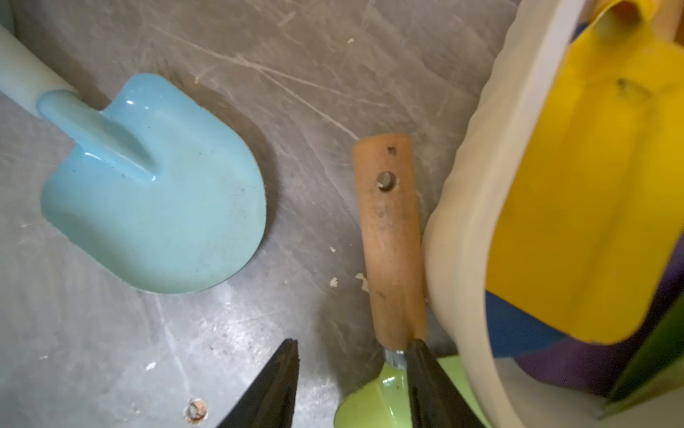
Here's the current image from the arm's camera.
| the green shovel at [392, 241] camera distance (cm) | 8.9 |
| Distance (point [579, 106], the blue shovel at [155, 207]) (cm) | 16.9 |
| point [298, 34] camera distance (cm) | 12.2 |
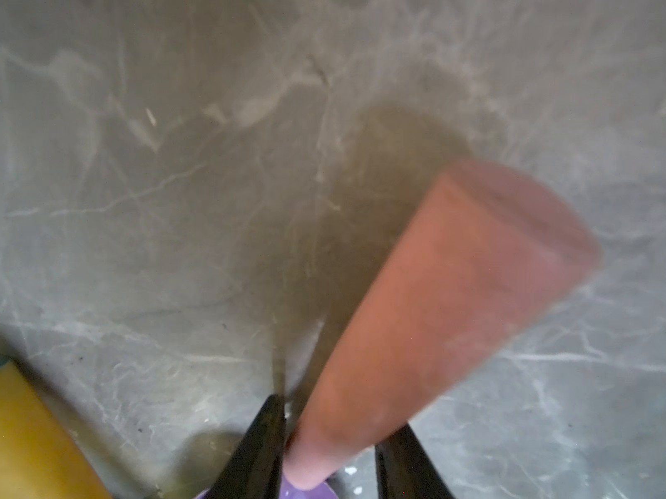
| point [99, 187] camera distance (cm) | 7.2 |
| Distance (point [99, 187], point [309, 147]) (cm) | 5.7 |
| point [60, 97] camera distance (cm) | 6.4 |
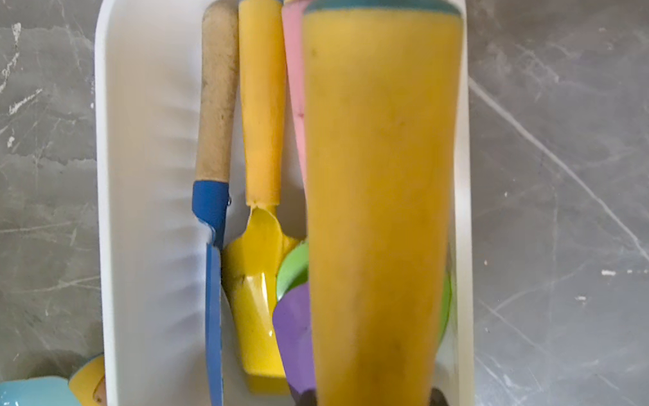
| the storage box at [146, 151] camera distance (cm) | 22.2 |
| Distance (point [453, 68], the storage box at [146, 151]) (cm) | 19.4 |
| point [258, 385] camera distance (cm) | 25.7 |
